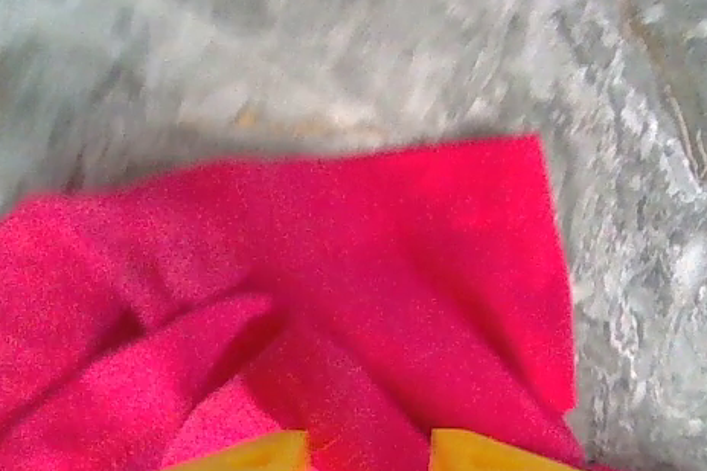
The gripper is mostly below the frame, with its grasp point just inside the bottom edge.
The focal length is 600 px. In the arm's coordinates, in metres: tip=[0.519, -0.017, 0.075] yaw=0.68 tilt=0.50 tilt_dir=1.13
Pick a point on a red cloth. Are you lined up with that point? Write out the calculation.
Red cloth: pixel (369, 302)
Where the gripper would land: (304, 386)
Gap right in the image ≈ 0.017 m
Gap up in the image ≈ 0.013 m
Image right, in the arm's axes = (cos(yaw), sin(yaw)) = (cos(0.68), sin(0.68)) = (0.778, 0.629)
Image up, in the arm's axes = (-sin(yaw), cos(yaw)) = (-0.629, 0.778)
Move = gap right × image right + gap up × image up = 0.017 × (0.778, 0.629) + 0.013 × (-0.629, 0.778) = (0.005, 0.021) m
Goal = tip + move = (0.519, -0.017) + (0.005, 0.021) = (0.524, 0.004) m
Length of the move = √(0.005² + 0.021²) = 0.022 m
Lined up (within 0.02 m)? 0.022 ≥ 0.02, so no
